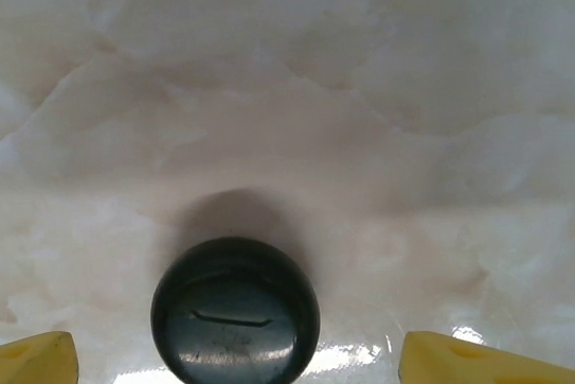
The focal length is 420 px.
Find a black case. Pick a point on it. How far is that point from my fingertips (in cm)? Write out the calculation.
Where the fingertips would meet: pixel (239, 351), depth ~ 9.3 cm
Black case: pixel (235, 316), depth ~ 11.2 cm
Ahead = object depth - fingertip depth = 11.2 - 9.3 = 1.9 cm
Right of the fingertips ~ -0.1 cm
Down from the fingertips ~ -0.2 cm
Distance = sqrt(ahead**2 + right**2 + down**2) = sqrt(1.9**2 + (-0.1)**2 + (-0.2)**2) = 1.9 cm
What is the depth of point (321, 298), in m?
0.131
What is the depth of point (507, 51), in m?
0.110
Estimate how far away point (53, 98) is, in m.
0.125
